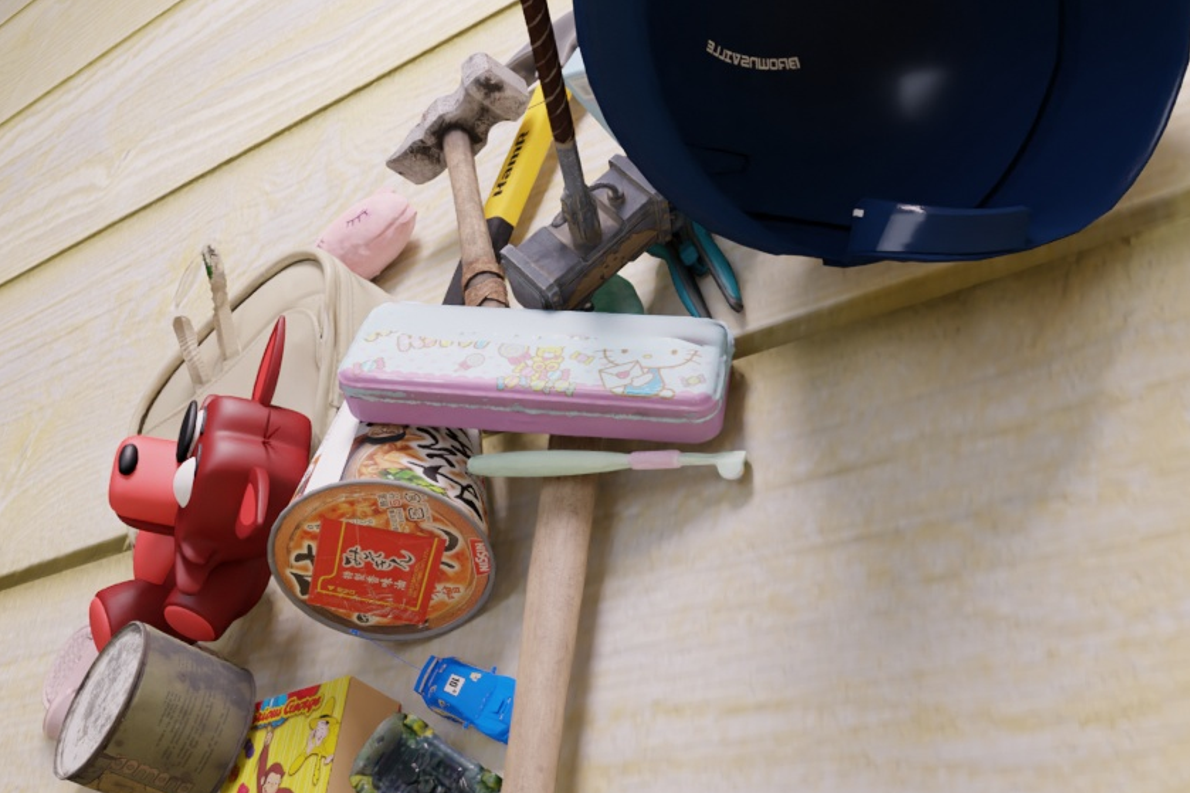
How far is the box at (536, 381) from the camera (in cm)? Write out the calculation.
Opposite edges: (343, 356), (729, 383)
Real size parallel to the image plane: about 21.1 cm
Apparent size = sqrt((729 - 343)^2 + (383 - 356)^2) = 387 px
Focal length: about 1300 px
Depth = focal length * real size / apparent size = 1300 * 21.1 / 387 = 70.9 cm
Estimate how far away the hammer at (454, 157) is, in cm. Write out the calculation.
Opposite edges: (490, 55), (463, 301)
Real size parallel to the image plane: about 16.4 cm
Apparent size = sqrt((490 - 463)^2 + (301 - 55)^2) = 247 px
Depth = focal length * real size / apparent size = 1300 * 16.4 / 247 = 86.3 cm
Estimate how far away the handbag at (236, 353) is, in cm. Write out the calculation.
Opposite edges: (128, 437), (390, 295)
Real size parallel to the image plane: about 21.3 cm
Apparent size = sqrt((390 - 128)^2 + (437 - 295)^2) = 298 px
Depth = focal length * real size / apparent size = 1300 * 21.3 / 298 = 92.9 cm
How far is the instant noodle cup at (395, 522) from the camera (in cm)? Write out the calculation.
Opposite edges: (345, 405), (345, 633)
Real size parallel to the image plane: about 13.2 cm
Apparent size = 633 - 405 = 228 px
Depth = focal length * real size / apparent size = 1300 * 13.2 / 228 = 75.3 cm
